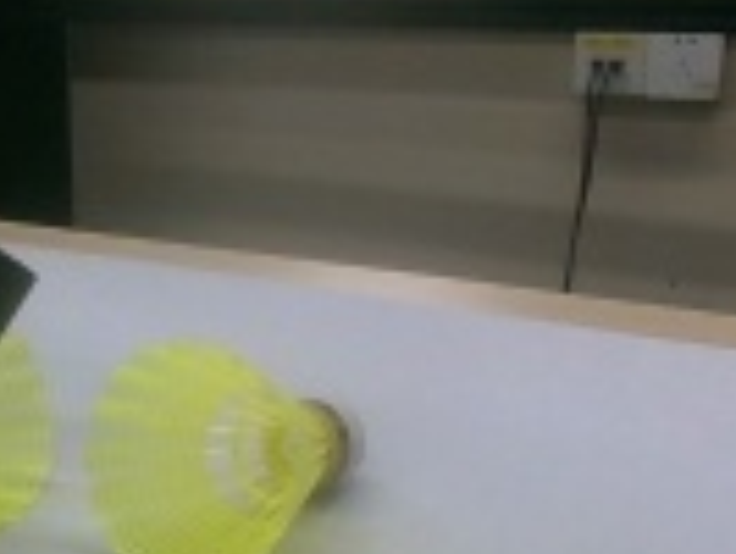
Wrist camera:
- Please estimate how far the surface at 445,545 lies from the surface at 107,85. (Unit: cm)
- 163.9 cm.
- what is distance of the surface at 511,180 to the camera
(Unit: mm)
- 1655 mm.
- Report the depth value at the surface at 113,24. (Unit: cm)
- 176.3 cm.
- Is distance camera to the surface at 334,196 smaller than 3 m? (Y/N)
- Y.
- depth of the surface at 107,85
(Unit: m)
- 1.862 m.
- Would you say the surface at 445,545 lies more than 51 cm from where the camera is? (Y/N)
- N.
